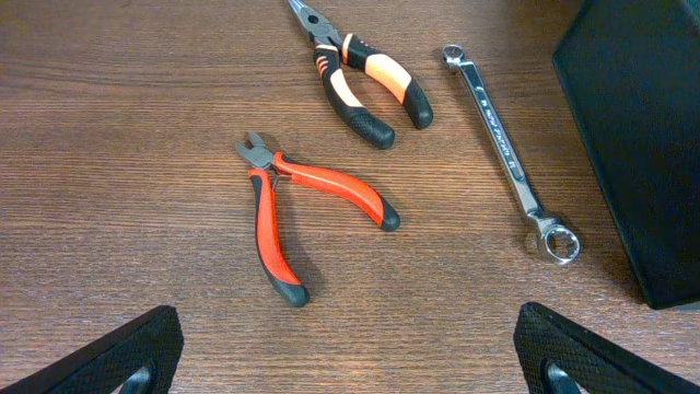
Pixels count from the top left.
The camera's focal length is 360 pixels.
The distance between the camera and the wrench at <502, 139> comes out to 21.4 cm.
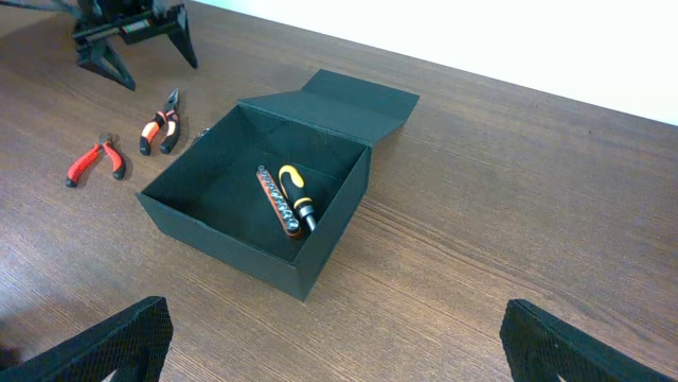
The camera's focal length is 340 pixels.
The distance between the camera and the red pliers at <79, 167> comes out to 49.2 cm.
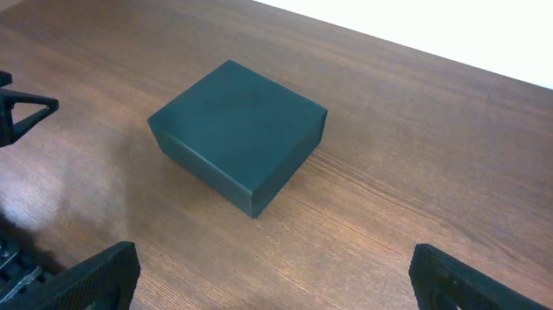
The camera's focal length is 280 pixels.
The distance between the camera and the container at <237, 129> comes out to 40.9 cm.
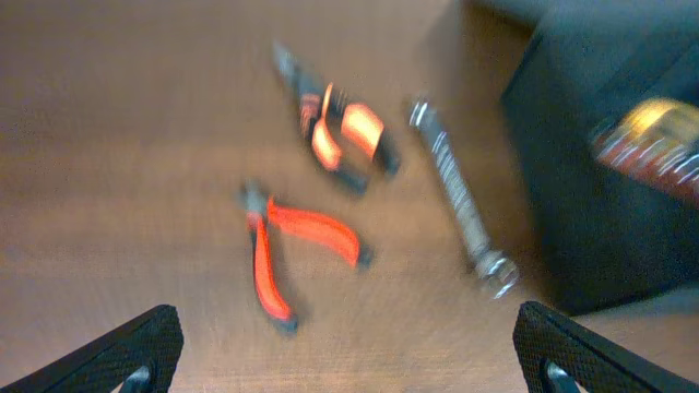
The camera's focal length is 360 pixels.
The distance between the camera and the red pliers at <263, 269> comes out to 22.8 cm.
